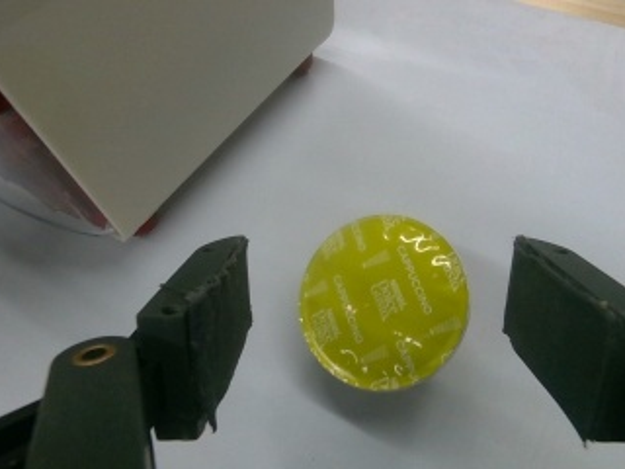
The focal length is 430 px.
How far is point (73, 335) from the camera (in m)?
0.160
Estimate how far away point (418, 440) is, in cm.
14.0
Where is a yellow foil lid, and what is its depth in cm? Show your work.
Location: (383, 294)
Edges: (383, 215), (383, 389)
Span in pixels = 389 - 215 = 174 px
Physical span ≈ 5.2 cm
Distance from the camera = focal length × physical span / span in pixels = 430 × 5.2 / 174 = 12.9 cm
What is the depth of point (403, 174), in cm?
19.9
